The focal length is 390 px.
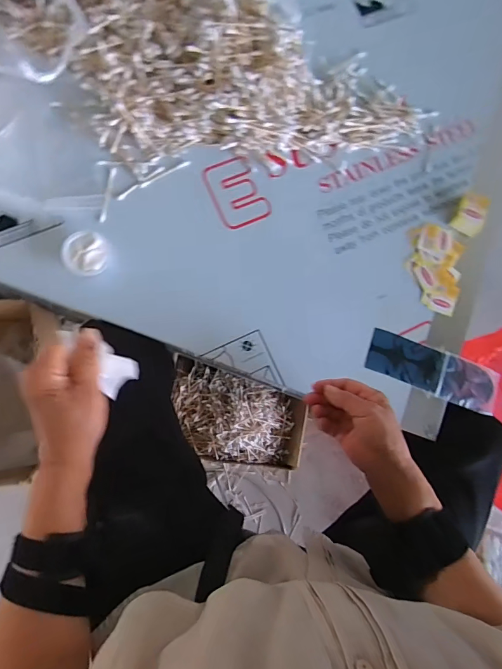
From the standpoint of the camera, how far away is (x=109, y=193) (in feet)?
1.739

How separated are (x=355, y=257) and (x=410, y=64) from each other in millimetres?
747

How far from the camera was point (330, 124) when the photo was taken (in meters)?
0.573

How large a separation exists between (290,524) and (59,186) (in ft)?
2.699

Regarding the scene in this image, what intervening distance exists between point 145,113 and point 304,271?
288 mm

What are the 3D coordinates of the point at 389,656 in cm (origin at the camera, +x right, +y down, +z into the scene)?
(8.4, 19.5, 22.0)

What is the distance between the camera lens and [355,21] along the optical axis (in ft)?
2.133

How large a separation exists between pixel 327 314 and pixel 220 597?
1.306 feet

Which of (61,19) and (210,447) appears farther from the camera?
(210,447)

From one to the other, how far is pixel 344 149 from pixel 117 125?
304mm

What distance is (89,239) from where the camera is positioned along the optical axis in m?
0.484

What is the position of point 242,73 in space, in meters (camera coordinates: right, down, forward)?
(-0.011, -0.312, 0.516)

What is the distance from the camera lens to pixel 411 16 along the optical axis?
104.1 centimetres

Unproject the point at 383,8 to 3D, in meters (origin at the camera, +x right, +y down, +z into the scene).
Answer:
(0.198, -0.484, 0.656)

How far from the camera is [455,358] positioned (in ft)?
1.831

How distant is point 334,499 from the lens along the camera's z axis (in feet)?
3.124

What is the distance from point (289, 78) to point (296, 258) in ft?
0.711

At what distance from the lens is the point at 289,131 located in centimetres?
55.4

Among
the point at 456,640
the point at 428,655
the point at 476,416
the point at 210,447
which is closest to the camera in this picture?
the point at 428,655

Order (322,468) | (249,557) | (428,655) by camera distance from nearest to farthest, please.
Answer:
1. (428,655)
2. (249,557)
3. (322,468)

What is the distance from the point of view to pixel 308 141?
22.38 inches

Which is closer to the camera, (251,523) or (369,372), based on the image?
(369,372)

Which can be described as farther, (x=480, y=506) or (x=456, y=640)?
(x=480, y=506)
